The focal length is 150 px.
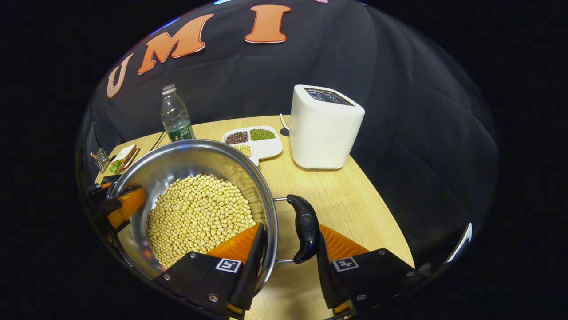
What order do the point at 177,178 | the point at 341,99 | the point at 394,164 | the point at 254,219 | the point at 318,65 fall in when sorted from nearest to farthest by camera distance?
the point at 254,219 → the point at 177,178 → the point at 341,99 → the point at 318,65 → the point at 394,164

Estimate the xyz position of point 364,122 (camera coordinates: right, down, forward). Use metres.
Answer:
(0.436, -0.252, 0.657)

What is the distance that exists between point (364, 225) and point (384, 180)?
597mm

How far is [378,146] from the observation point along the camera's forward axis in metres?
0.63

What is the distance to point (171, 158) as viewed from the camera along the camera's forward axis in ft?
0.64

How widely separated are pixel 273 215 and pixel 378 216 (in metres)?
0.22

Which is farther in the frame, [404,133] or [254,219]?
[404,133]

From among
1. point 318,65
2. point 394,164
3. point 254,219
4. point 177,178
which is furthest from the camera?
point 394,164

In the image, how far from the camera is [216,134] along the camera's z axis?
1.427 feet

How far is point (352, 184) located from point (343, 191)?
0.04 metres

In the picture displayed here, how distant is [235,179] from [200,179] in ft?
0.24

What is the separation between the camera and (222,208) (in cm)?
18.3

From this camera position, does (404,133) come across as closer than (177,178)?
No

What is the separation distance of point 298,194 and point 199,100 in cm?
59.7

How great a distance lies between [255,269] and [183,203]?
0.588ft

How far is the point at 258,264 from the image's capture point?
3.20 inches

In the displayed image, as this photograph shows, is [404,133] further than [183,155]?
Yes

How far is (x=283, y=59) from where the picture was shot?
1.421 feet

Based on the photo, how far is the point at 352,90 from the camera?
548 millimetres

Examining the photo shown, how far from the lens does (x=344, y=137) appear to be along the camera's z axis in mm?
249

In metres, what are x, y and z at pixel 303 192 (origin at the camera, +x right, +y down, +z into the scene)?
(0.035, 0.062, 0.262)

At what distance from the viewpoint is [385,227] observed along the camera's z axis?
191 mm

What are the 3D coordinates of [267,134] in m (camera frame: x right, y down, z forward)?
(-0.053, -0.099, 0.412)
